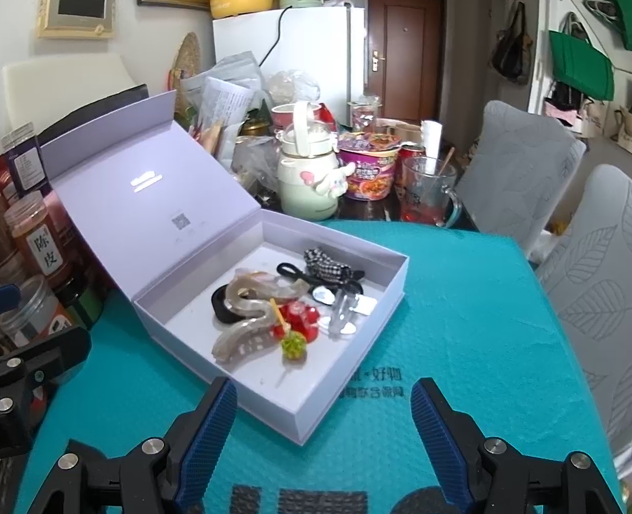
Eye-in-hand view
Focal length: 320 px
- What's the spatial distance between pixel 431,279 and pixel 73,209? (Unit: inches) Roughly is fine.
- Roughly 18 in in a straight line.
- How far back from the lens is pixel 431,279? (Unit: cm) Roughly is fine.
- 39 cm or so.
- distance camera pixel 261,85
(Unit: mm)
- Somewhere near 599 mm.
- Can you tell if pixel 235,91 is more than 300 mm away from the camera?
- yes
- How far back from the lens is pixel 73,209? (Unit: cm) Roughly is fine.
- About 30 cm from the camera.
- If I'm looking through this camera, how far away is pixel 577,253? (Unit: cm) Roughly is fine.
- It's roughly 40 cm from the lens.
